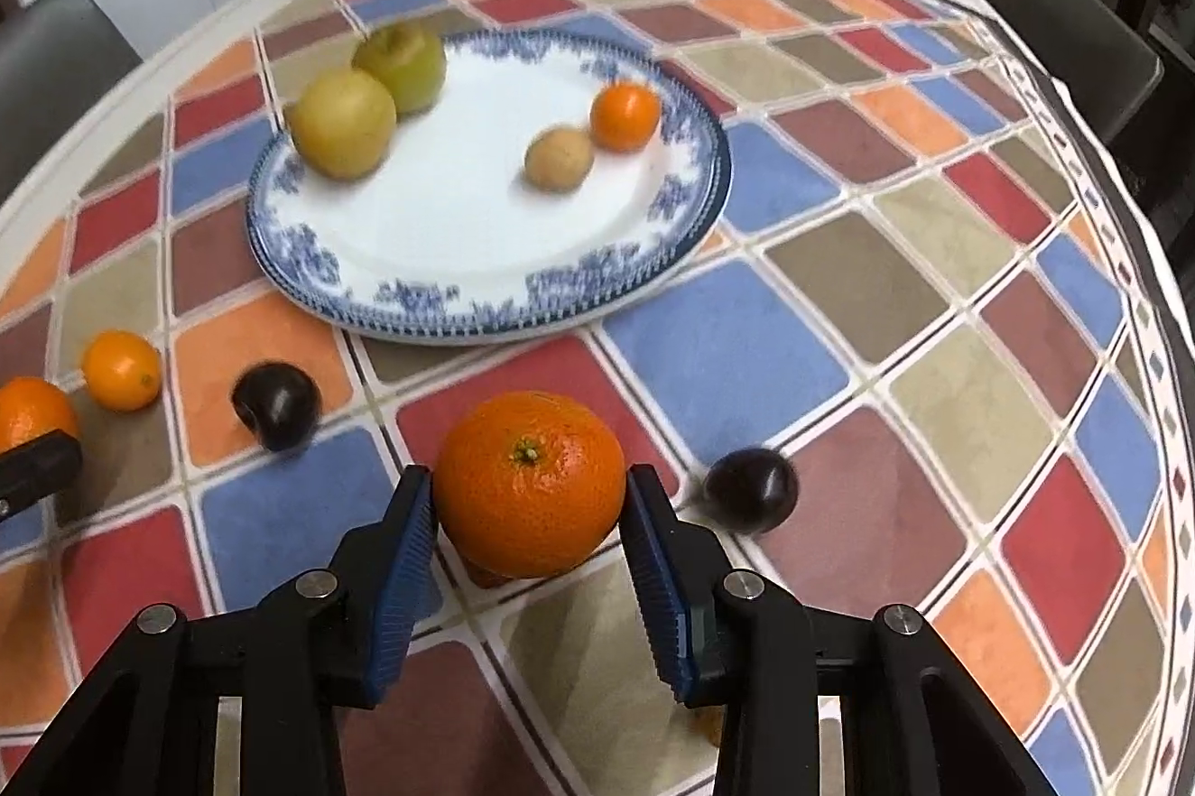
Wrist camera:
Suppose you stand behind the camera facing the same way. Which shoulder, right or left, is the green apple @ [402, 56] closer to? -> left
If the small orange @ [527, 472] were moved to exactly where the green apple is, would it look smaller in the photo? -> yes
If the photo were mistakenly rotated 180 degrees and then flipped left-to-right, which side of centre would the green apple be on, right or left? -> left
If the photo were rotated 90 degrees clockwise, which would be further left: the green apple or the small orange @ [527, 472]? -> the small orange
